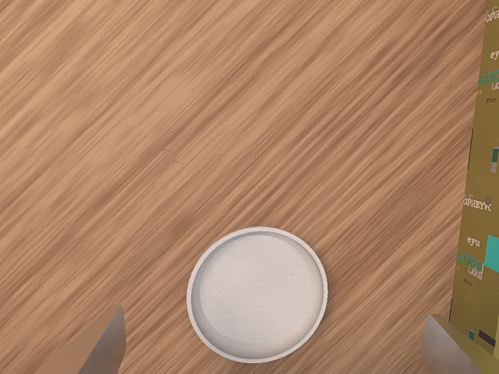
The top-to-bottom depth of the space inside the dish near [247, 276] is 0.7 cm.
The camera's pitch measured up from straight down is 11°.
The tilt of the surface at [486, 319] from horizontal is 90°.
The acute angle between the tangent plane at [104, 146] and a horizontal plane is 0°.
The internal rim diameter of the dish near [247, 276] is 5.9 cm.
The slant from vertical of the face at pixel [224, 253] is 90°.
